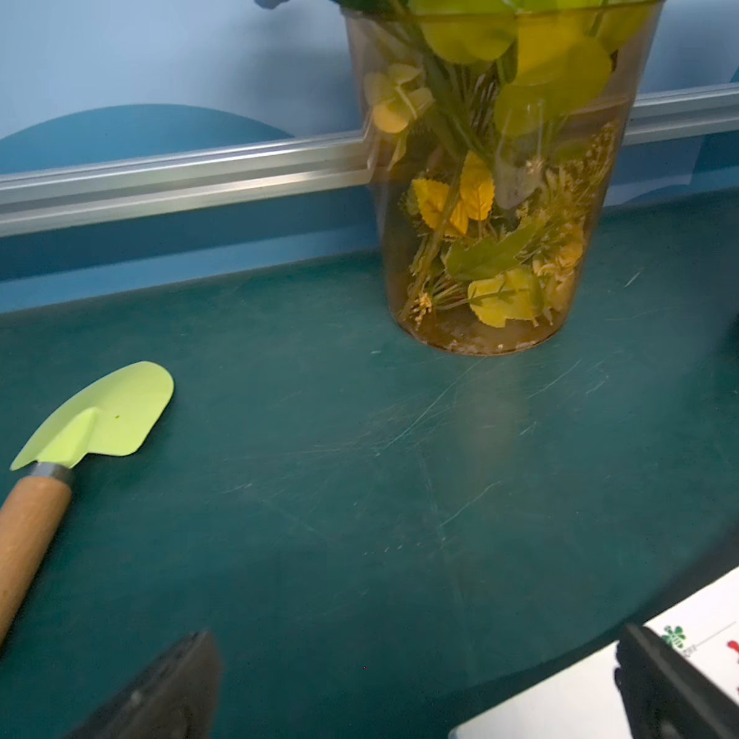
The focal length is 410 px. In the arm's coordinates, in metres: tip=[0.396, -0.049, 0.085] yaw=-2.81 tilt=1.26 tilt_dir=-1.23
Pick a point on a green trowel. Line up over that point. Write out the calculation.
Green trowel: at (107, 417)
Spot straight below the gripper: (428, 693)
Gap right in the image ≈ -0.180 m
Gap up in the image ≈ 0.122 m
Image right, in the arm's axes = (cos(yaw), sin(yaw)) = (cos(-2.81), sin(-2.81)) = (-0.946, -0.326)
Image up, in the arm's axes = (-sin(yaw), cos(yaw)) = (0.326, -0.946)
Move = gap right × image right + gap up × image up = -0.180 × (-0.946, -0.326) + 0.122 × (0.326, -0.946) = (0.210, -0.057) m
Goal = tip + move = (0.396, -0.049) + (0.210, -0.057) = (0.606, -0.106) m
Length of the move = √(0.210² + (-0.057)²) = 0.218 m
Already lined up (within 0.02 m)? 0.218 ≥ 0.02, so no
